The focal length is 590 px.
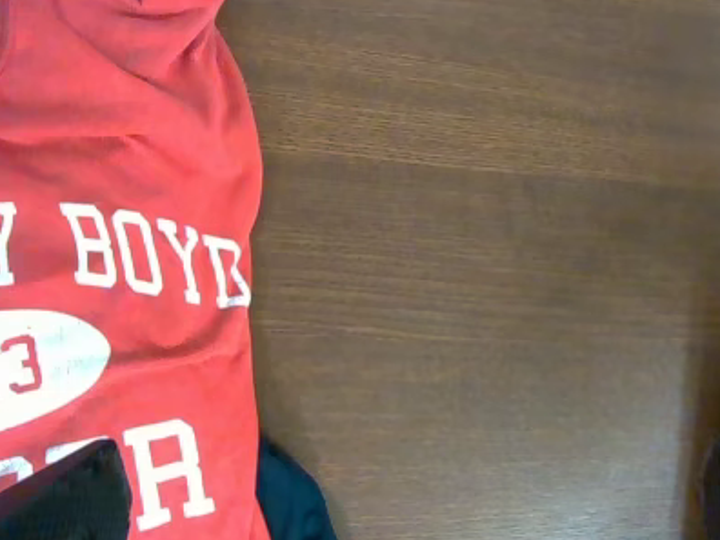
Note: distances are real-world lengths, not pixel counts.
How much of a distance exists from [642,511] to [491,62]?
0.971 ft

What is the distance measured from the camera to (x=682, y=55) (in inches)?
14.65

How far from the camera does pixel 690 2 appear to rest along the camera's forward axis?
0.38 metres

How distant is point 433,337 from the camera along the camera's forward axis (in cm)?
34.8

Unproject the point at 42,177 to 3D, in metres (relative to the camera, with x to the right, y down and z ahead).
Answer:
(-0.154, -0.045, 0.303)

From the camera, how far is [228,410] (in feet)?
1.02

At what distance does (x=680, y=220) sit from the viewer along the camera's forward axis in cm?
36.6

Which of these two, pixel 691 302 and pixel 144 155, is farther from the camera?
pixel 691 302

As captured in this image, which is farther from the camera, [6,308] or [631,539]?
[631,539]

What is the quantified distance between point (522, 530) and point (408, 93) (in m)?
0.27

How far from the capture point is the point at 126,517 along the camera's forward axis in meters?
0.10

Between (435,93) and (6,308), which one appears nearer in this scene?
(6,308)

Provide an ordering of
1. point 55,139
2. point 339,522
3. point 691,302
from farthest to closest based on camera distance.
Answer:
point 691,302 → point 339,522 → point 55,139

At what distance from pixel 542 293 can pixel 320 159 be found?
6.15 inches

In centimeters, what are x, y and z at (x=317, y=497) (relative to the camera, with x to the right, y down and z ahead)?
(-2.3, 12.5, 33.1)

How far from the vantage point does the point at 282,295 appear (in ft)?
1.12

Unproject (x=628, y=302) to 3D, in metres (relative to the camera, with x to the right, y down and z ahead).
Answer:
(0.170, 0.021, 0.360)

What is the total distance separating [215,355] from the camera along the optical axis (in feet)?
1.03

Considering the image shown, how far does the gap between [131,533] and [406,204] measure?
8.84 inches

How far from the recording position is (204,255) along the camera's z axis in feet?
1.03

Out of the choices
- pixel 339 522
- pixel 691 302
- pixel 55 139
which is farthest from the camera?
pixel 691 302

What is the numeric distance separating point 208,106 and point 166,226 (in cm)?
6.5

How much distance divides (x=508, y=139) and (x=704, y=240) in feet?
0.49
